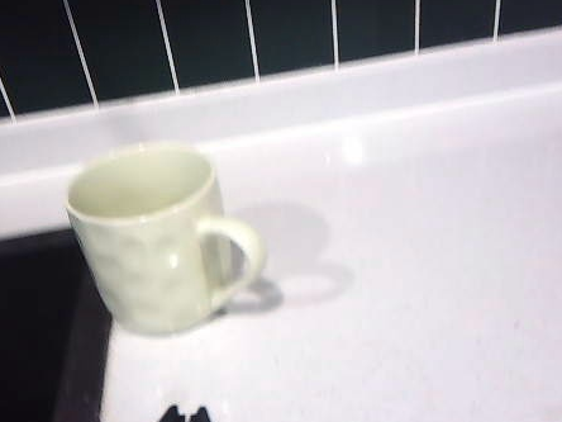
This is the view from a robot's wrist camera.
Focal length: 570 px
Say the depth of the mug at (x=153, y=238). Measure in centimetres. About 30.1 cm
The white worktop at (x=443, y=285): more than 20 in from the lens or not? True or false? False
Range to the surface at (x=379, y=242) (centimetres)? About 40.6 cm
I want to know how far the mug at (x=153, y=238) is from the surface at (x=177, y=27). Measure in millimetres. About 274 mm
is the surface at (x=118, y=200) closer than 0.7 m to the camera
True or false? True
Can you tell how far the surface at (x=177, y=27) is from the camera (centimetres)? About 50.8 cm
